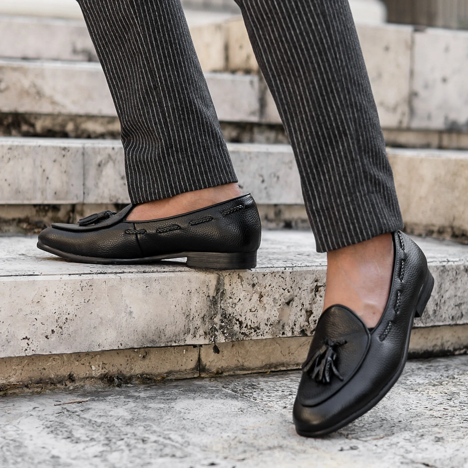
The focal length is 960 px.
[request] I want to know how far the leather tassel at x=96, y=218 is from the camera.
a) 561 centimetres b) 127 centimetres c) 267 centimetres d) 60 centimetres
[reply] b
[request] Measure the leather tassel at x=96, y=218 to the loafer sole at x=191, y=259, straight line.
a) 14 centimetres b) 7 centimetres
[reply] a
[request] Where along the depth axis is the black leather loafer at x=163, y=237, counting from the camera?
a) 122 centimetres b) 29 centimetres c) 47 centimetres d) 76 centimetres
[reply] a
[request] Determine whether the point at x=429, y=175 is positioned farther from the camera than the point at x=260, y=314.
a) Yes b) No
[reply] a
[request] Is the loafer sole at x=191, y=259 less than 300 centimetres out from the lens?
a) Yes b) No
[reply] a
